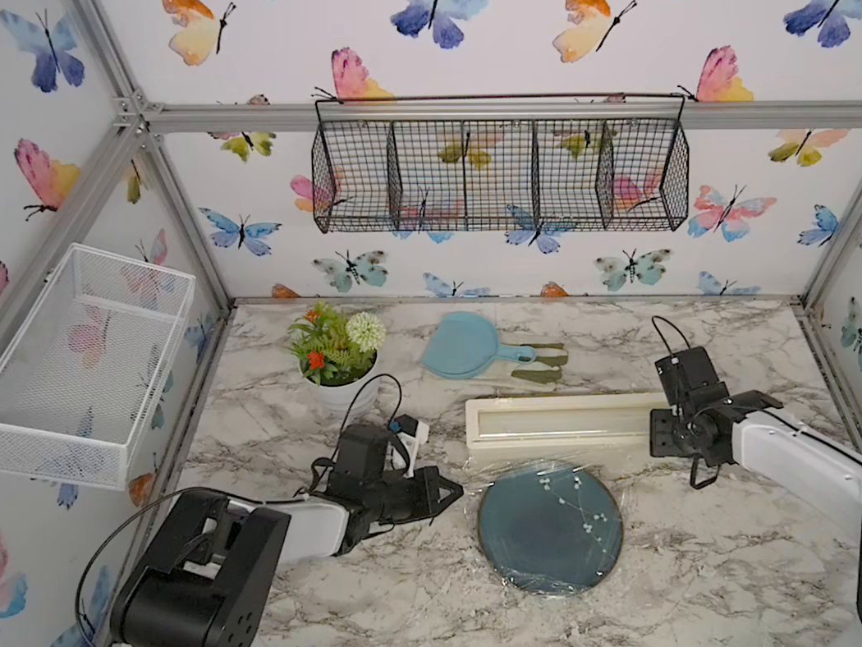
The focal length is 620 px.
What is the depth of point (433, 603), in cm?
86.5
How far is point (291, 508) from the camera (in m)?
0.60
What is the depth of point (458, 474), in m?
0.99
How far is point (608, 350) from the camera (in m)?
1.16
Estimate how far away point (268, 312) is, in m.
1.22
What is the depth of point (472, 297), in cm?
126.8
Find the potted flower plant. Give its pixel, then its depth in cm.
(338, 355), 90.4 cm
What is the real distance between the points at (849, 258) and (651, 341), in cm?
39.8
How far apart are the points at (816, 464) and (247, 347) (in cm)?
97.2
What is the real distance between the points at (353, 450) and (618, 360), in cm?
57.5
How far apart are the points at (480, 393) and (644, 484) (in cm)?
31.3
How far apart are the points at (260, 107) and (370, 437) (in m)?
0.56
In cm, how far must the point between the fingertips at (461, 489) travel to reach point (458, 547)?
8.3
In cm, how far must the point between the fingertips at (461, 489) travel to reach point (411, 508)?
11.2
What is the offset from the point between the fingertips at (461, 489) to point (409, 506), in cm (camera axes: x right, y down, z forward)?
-6.6, 0.2, -9.6
